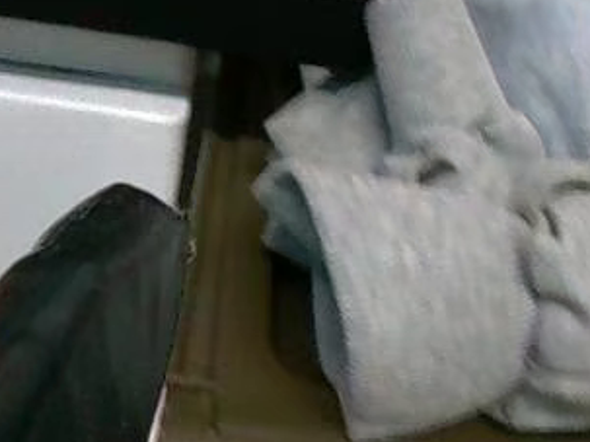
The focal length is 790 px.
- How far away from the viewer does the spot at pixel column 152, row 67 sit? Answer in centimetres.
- 30.4 centimetres or so.
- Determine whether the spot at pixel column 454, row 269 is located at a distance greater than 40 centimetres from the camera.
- no
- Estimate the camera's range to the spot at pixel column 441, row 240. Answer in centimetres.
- It's about 19.0 centimetres away.
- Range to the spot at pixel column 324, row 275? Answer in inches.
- I'd estimate 8.3 inches.
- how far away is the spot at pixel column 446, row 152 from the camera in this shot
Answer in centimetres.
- The depth is 24.7 centimetres.
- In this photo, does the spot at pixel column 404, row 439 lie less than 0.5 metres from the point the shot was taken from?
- yes
